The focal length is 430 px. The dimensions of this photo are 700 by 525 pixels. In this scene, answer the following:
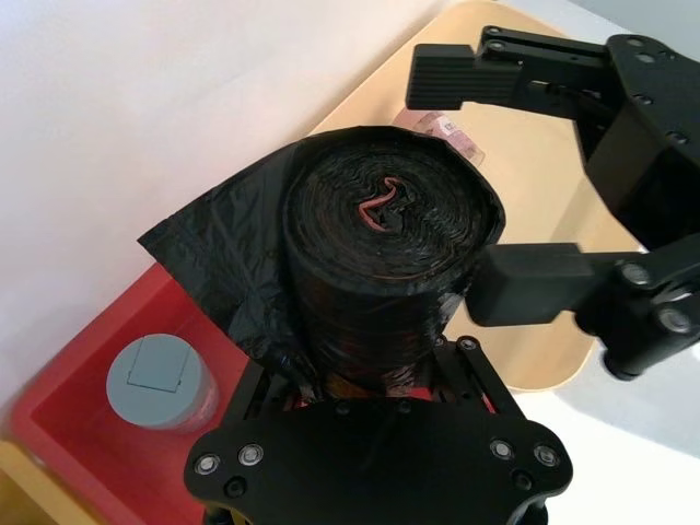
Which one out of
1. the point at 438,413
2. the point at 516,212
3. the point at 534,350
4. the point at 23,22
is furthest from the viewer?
the point at 516,212

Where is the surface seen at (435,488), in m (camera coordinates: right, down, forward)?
(0.020, 0.051, 0.097)

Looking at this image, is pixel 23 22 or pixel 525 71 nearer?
pixel 525 71

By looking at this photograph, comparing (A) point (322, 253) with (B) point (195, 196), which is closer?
(A) point (322, 253)

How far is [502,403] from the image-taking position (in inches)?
5.16

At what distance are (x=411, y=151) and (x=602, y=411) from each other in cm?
34.9

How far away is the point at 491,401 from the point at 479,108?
1.442ft

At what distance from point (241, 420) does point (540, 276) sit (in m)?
0.09

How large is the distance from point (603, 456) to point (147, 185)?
38.7cm

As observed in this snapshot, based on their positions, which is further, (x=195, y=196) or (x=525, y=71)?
(x=195, y=196)

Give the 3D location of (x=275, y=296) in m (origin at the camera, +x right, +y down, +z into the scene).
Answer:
(-0.018, 0.008, 0.103)

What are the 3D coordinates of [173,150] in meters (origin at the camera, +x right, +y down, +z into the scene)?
(-0.098, -0.063, 0.239)

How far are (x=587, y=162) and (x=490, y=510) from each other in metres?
0.10

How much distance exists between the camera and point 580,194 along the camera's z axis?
470 millimetres

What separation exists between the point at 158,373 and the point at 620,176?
22.6 cm

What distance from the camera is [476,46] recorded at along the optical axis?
481 millimetres

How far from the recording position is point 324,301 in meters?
0.10

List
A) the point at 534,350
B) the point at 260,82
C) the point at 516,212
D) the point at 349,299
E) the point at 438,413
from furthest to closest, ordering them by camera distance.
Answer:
the point at 516,212 > the point at 534,350 > the point at 260,82 > the point at 438,413 > the point at 349,299

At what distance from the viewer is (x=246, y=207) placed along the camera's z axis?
0.337 ft

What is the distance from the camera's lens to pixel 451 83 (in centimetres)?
12.1

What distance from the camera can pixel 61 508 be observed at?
0.691ft

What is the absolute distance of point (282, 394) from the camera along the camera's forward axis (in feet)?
0.43

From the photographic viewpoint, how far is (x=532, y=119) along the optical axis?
50.9cm
